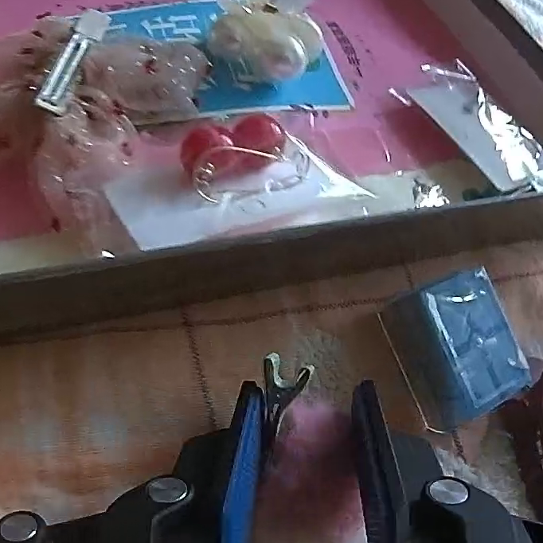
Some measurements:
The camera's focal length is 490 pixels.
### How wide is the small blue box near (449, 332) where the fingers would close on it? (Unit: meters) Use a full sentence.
The true width of the small blue box near (449, 332) is 0.036 m.

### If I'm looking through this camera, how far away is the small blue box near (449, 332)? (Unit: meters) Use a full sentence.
As far as I can tell, the small blue box near (449, 332) is 0.133 m from the camera.

